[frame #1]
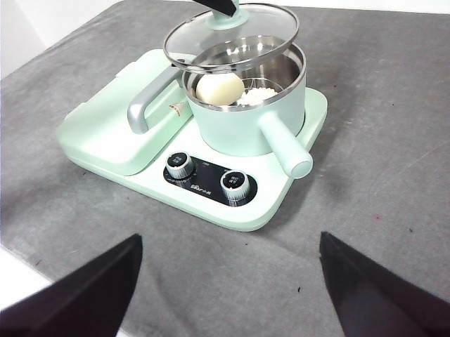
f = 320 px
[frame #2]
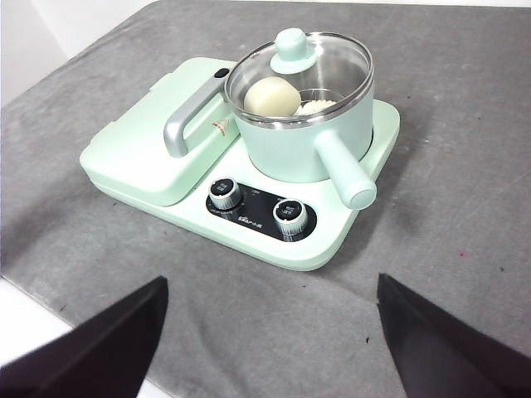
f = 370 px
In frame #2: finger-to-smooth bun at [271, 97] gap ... 13.0 inches
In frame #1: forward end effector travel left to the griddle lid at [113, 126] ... 13.4 inches
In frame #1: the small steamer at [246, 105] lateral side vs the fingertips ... right
